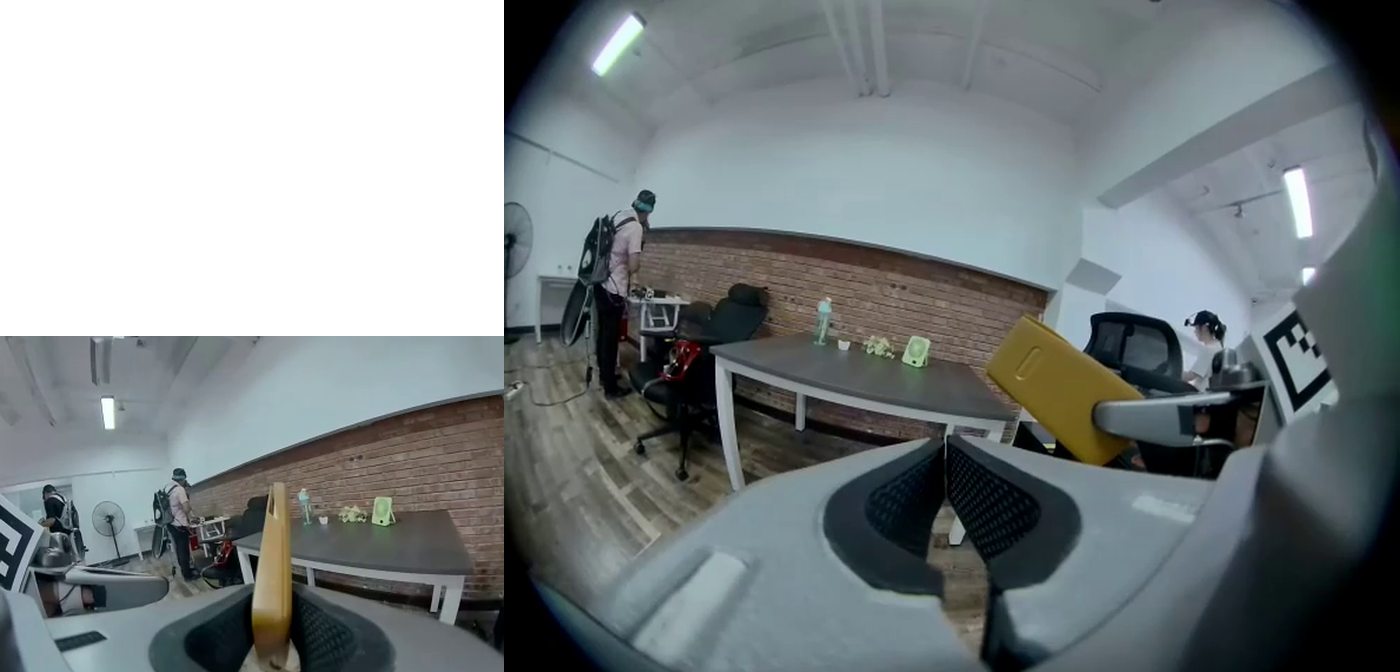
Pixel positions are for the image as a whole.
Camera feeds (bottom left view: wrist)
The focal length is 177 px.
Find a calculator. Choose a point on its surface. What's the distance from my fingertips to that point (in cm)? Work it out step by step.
Where the fingertips would meet: pixel (268, 583), depth ≈ 10.7 cm
Calculator: pixel (273, 568), depth ≈ 9.4 cm
Ahead = object depth - fingertip depth = 9.4 - 10.7 = -1.3 cm
Right of the fingertips ≈ 0.3 cm
Down from the fingertips ≈ -1.5 cm
Total distance = sqrt(ahead^2 + right^2 + down^2) = sqrt((-1.3)^2 + 0.3^2 + (-1.5)^2) = 2.0 cm
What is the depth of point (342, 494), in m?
1.461
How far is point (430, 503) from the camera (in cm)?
100.2
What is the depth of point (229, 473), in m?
2.599
